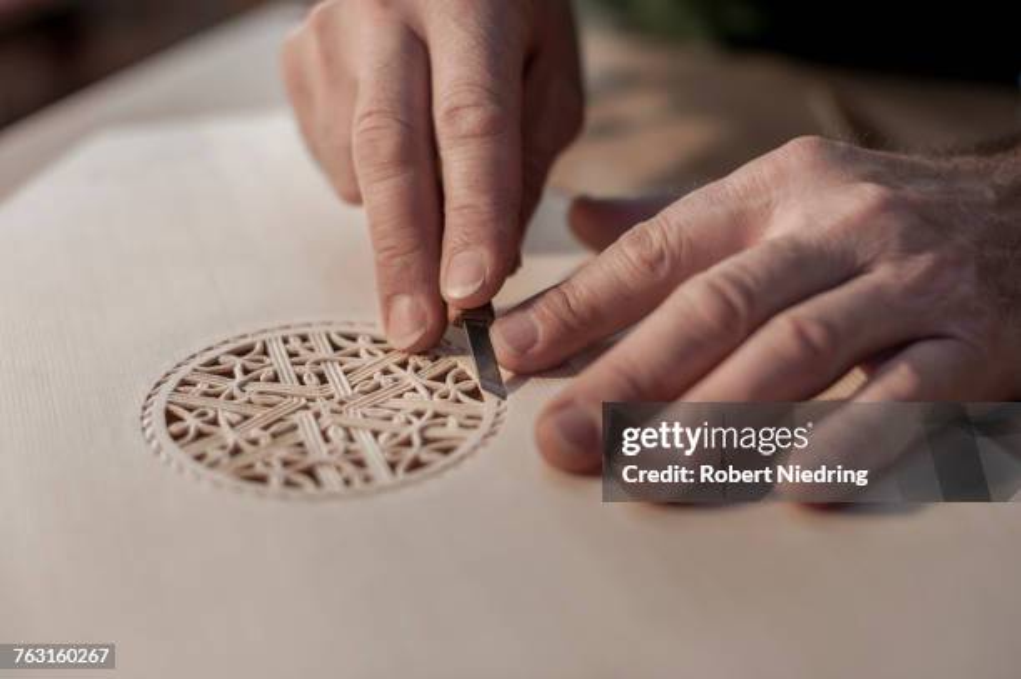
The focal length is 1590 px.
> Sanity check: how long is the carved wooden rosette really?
8.6 cm.
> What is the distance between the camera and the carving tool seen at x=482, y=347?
40.5 cm.
